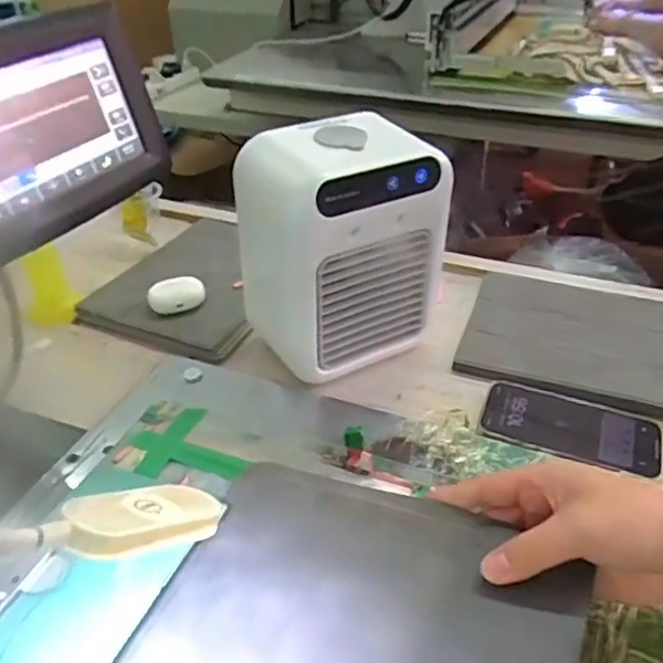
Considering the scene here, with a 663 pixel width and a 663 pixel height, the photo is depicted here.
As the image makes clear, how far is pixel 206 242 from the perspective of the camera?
2.547ft

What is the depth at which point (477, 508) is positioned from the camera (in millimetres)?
441

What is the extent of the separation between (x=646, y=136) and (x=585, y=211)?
4.162ft

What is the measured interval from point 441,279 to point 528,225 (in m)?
1.666

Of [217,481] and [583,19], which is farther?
[583,19]

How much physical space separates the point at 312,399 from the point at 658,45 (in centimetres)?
124.3

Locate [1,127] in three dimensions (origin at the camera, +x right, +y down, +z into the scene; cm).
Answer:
(-21.8, -13.5, 43.3)

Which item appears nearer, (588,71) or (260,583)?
(260,583)

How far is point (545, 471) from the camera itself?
0.409m

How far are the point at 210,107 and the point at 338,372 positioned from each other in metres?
1.072

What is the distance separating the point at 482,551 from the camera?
41.5 cm

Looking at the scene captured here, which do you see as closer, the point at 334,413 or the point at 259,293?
the point at 334,413

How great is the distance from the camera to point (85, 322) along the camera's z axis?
0.691 metres

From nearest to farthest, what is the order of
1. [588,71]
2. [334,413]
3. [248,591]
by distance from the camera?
1. [248,591]
2. [334,413]
3. [588,71]

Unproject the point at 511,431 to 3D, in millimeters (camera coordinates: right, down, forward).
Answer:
(151, 84, 551)

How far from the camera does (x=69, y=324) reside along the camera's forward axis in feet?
2.313

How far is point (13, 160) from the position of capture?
445 mm

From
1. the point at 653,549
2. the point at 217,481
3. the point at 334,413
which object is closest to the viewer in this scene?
the point at 653,549

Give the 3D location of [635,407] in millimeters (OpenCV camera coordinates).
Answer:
(270, 67, 579)

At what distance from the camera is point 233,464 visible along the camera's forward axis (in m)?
0.523

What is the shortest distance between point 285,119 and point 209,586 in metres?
1.152

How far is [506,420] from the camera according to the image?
1.853 feet

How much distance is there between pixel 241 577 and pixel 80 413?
0.241 meters
